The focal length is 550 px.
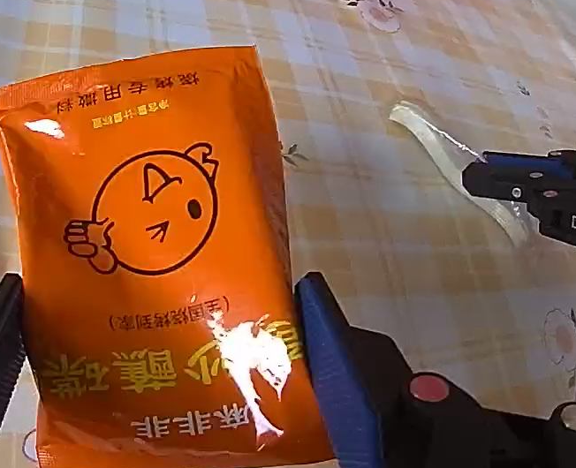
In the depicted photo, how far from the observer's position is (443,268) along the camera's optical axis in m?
0.28

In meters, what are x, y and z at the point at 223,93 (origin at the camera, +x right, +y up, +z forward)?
(-0.016, 0.036, 0.135)

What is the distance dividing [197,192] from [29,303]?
0.147 feet

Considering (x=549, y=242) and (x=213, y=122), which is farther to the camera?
(x=549, y=242)

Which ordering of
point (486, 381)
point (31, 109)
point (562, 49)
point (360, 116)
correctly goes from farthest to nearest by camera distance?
point (562, 49) → point (360, 116) → point (486, 381) → point (31, 109)

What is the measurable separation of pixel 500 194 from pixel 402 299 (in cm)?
7.8

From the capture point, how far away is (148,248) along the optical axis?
0.11m

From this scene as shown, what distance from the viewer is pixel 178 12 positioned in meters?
0.30

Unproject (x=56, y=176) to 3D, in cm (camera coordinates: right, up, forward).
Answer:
(-5.4, 1.3, 12.0)

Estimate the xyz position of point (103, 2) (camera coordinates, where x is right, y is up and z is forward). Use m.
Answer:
(-0.101, 0.131, 0.274)

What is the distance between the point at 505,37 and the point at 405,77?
0.721 feet

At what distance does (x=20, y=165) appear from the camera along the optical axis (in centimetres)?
12.0

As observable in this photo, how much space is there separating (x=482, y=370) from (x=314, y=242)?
10.8cm

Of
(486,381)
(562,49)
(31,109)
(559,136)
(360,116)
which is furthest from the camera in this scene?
(562,49)

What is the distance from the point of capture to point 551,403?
0.862 ft

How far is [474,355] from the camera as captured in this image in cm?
25.5

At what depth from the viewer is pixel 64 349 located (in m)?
0.11

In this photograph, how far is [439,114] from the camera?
35.5cm

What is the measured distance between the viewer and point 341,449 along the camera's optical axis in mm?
92

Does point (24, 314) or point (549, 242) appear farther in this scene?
point (549, 242)

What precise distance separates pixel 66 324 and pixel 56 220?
24 millimetres

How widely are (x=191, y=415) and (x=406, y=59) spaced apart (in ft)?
1.09
